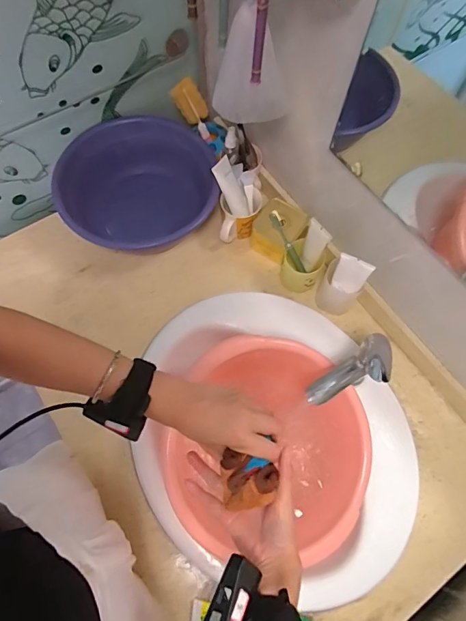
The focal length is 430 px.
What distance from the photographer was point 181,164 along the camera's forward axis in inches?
34.53

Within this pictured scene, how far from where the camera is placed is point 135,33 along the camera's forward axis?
77.1 centimetres

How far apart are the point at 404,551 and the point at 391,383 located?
277 mm

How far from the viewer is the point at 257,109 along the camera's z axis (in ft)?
2.264

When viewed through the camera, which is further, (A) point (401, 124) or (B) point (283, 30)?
(A) point (401, 124)

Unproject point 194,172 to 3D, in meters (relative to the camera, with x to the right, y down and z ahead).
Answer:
(-0.078, -0.281, 0.864)

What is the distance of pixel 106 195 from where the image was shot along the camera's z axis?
0.919 m

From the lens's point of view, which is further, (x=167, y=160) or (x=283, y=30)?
(x=167, y=160)

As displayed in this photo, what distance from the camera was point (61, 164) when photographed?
0.891 metres

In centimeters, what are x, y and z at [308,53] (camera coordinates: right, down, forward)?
(10.7, -36.6, 60.4)

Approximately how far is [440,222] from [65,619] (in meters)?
1.044

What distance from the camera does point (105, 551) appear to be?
0.472 m

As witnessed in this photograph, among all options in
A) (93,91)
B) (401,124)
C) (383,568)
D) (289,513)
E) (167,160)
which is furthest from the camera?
(401,124)

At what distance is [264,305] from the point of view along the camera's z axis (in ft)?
2.692

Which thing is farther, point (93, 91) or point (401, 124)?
point (401, 124)

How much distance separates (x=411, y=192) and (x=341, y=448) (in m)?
0.627

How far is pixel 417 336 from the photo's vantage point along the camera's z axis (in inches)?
30.49

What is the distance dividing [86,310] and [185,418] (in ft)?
1.489

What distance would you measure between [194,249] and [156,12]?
0.428 m

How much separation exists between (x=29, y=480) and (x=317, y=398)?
1.319 ft

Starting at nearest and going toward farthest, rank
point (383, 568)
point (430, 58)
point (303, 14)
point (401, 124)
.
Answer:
point (303, 14)
point (383, 568)
point (401, 124)
point (430, 58)

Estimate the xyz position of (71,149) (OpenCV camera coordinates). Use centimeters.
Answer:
(-33.2, -33.0, 87.2)

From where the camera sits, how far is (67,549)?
435 mm
